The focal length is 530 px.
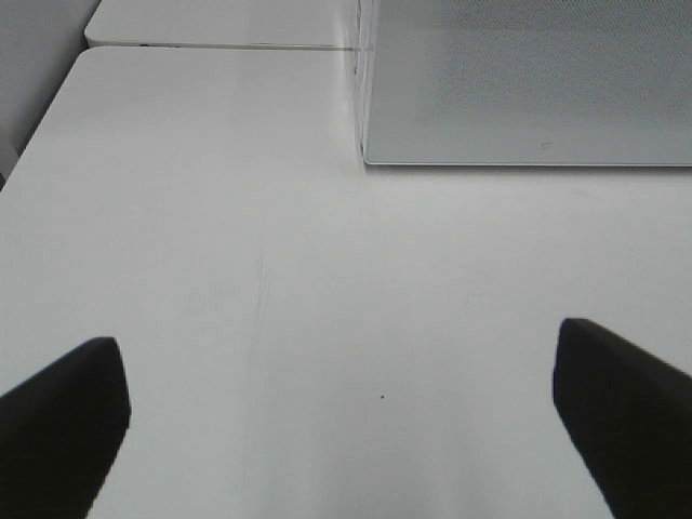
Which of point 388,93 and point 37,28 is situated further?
point 37,28

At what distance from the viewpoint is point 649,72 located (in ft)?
1.269

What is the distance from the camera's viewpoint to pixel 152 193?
1.481ft

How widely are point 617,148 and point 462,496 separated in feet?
1.001

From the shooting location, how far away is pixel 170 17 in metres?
0.661

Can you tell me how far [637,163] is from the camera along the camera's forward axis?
17.73 inches

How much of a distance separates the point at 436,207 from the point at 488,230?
4.5 centimetres

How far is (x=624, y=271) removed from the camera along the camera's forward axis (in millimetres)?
384

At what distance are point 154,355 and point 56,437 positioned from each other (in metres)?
0.267

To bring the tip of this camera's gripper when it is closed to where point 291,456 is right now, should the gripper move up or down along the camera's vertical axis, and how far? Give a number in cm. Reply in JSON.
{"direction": "down", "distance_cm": 9.3}

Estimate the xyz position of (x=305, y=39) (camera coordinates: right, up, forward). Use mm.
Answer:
(-44, 226, 616)

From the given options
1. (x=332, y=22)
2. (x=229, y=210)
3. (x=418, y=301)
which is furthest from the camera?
(x=332, y=22)

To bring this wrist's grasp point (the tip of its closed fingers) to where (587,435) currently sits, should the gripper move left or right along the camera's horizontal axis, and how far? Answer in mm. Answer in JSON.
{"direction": "right", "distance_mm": 49}

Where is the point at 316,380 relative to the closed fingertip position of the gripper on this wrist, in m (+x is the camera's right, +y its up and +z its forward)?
(-0.017, -0.058, 0.212)

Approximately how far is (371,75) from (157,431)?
27.4 centimetres

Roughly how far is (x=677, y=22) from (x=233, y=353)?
0.367 meters

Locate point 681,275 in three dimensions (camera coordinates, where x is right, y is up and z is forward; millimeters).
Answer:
(239, -28, 382)

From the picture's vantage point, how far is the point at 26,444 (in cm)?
8.5

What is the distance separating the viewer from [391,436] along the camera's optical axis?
1.013 feet

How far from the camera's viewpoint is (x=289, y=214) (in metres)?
0.431

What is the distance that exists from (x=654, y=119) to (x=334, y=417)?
331mm

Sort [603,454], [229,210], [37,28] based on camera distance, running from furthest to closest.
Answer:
1. [37,28]
2. [229,210]
3. [603,454]

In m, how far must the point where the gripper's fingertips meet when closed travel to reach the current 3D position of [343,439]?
0.206

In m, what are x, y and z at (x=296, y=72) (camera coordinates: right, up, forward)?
(-0.050, 0.174, 0.572)

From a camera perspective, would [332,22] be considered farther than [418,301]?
Yes

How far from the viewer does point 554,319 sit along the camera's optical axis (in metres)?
0.358

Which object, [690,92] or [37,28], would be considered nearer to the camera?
[690,92]
